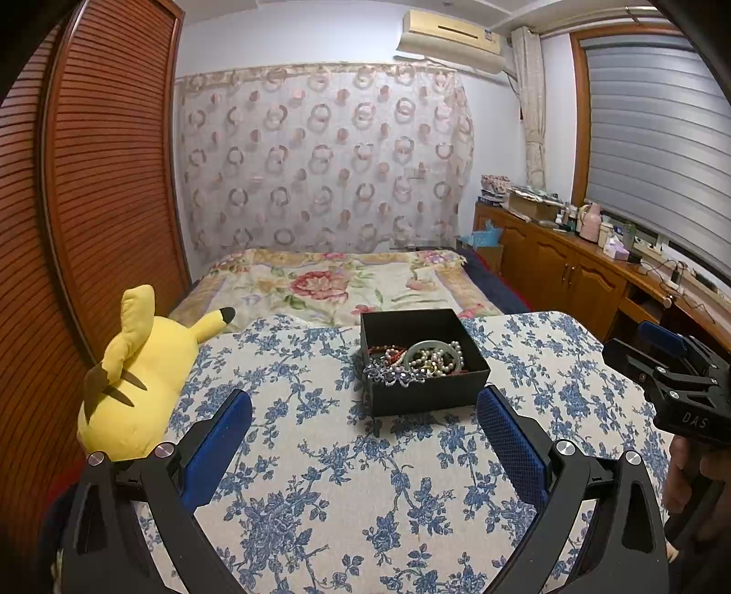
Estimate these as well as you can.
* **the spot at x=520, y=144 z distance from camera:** 188.5 centimeters
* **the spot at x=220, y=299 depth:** 98.9 centimeters
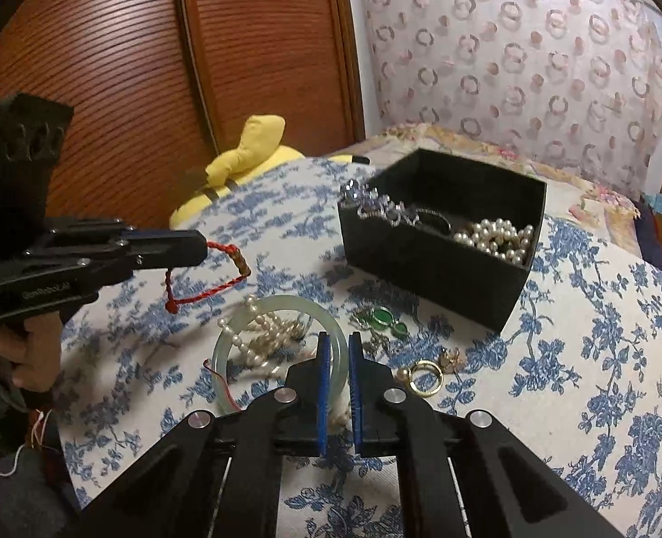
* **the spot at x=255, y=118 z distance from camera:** 56.7 centimeters
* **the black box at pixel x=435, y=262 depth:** 15.5 centimeters
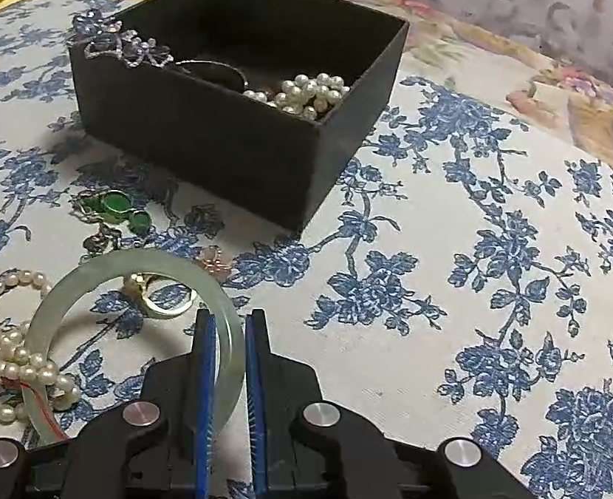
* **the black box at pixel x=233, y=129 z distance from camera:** 16.6 centimeters
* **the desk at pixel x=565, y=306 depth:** 18.9 centimeters
